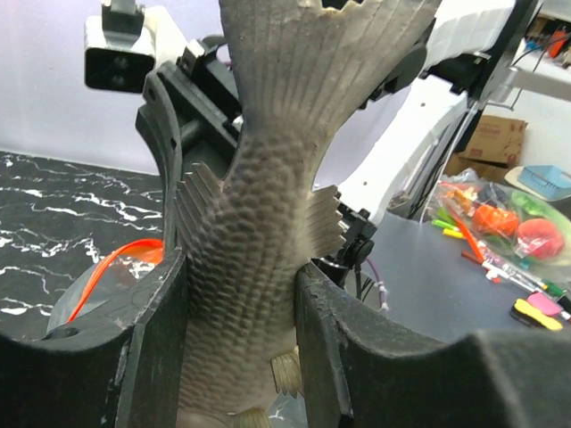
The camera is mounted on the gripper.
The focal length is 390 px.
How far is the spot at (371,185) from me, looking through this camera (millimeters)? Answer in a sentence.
From where the picture was taken, the spot at (371,185) is about 505 millimeters away.

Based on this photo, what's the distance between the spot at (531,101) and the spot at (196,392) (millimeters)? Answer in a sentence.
The 3D distance between the spot at (531,101) and the spot at (196,392) comes to 3108 millimeters.

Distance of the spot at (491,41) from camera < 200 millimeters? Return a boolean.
False

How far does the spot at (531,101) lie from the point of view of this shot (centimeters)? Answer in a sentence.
Seen from the camera, the spot at (531,101) lies at a depth of 267 centimeters.

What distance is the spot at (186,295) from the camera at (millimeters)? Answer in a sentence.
Along the camera's viewing axis, the spot at (186,295) is 132 millimeters out.

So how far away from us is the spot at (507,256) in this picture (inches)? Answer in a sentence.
In this image, the depth of the spot at (507,256) is roughly 31 inches.

